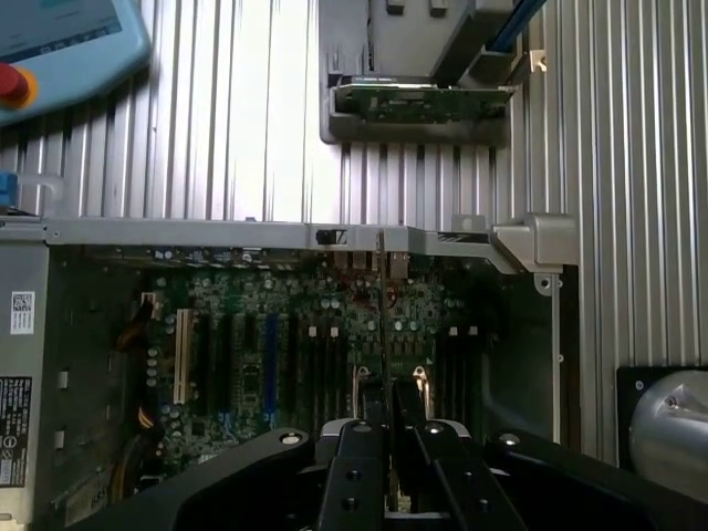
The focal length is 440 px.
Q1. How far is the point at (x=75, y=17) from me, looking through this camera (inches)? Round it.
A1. Maybe 16 inches.

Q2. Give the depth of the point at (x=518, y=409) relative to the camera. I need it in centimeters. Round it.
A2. It's roughly 36 centimeters from the lens.

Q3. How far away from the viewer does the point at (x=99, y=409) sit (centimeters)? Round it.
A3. That's 33 centimeters.

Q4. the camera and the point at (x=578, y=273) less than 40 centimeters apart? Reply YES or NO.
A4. YES

